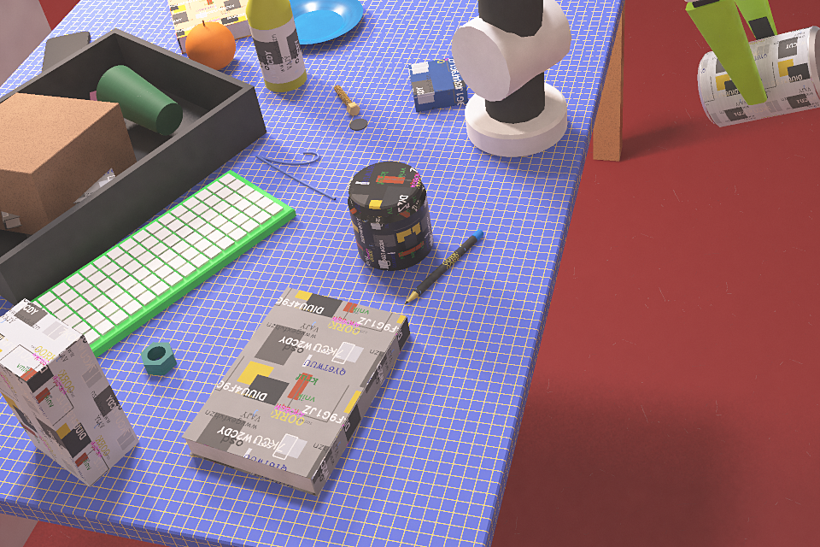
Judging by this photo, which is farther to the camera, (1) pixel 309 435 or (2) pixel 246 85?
(2) pixel 246 85

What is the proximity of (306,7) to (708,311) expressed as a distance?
1186 mm

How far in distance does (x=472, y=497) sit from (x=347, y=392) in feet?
0.54

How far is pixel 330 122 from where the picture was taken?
138.2 centimetres

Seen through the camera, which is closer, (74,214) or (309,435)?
(309,435)

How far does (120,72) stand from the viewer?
138.2 centimetres

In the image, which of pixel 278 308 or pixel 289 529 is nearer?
pixel 289 529

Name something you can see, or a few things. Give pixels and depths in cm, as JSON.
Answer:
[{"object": "pen", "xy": [445, 265], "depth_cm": 114.2}, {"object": "nut", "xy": [156, 353], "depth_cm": 110.5}]

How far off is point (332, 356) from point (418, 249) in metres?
0.18

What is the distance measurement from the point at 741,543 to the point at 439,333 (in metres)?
1.07

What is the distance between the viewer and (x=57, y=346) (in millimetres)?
910

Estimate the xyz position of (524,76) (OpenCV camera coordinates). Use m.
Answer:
(0.136, -0.232, 1.204)

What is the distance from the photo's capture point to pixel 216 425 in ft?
3.26

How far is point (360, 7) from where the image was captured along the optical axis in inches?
61.44

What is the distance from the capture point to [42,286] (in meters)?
1.20

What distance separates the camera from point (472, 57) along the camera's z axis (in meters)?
1.22

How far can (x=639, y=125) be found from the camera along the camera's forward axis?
9.155ft

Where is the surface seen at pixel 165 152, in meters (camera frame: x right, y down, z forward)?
(-0.302, -0.149, 1.261)
